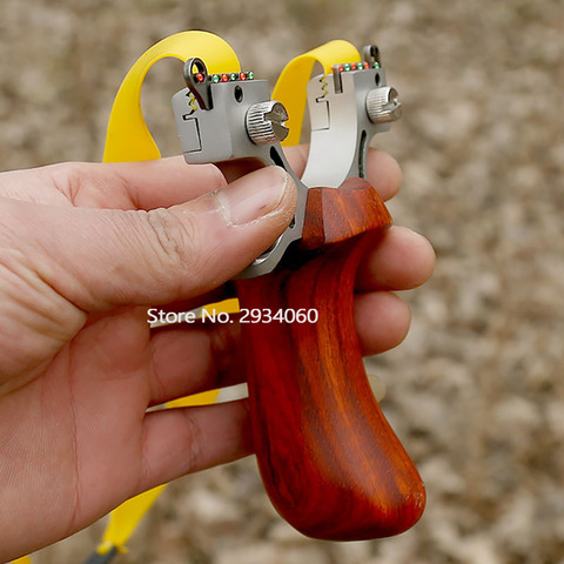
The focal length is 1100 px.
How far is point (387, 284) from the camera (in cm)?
33.4
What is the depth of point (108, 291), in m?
0.258
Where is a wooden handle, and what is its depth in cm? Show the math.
Position in the image: (326, 383)
Edge pixels: (311, 189), (340, 538)
Size in pixels = sqrt((340 - 311)**2 + (538 - 189)**2) = 350 px
True size ~ 9.0 cm
Distance from the camera = focal length * true size / size in pixels = 1100 * 9.0 / 350 = 28.3 cm
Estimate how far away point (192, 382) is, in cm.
33.1
